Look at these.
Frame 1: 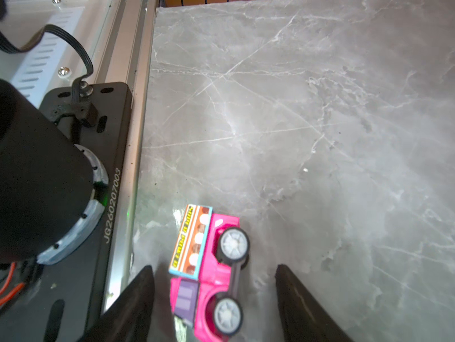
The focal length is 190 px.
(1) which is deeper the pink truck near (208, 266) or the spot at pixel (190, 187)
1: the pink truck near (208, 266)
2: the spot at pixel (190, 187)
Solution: 2
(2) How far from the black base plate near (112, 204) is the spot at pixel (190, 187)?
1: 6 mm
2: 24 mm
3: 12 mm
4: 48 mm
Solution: 4
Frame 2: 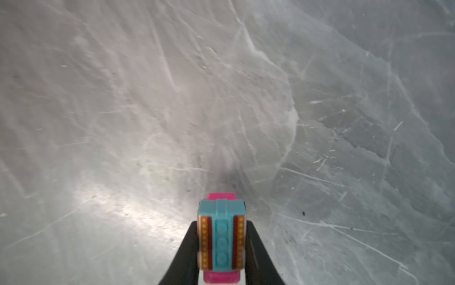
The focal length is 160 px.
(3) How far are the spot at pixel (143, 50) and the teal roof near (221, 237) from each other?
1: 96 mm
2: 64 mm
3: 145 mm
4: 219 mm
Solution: 3
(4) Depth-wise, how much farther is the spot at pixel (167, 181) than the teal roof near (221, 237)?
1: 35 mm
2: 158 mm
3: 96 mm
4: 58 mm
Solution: 4
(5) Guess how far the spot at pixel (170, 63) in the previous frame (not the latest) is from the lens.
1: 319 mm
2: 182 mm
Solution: 2
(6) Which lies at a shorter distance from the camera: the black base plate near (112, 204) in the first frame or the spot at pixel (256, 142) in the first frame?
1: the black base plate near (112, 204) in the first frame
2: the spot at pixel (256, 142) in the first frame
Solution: 1
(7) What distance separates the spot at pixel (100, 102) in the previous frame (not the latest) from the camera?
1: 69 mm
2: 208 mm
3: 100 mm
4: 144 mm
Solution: 4
